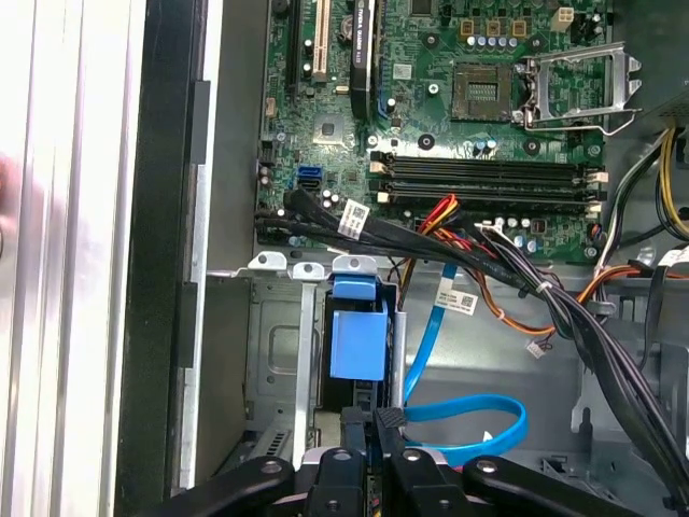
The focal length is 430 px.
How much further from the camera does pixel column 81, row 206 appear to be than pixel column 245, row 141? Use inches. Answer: 2.7
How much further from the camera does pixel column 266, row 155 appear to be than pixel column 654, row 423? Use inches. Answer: 4.4
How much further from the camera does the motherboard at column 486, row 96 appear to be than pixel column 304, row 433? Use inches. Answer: 5.4
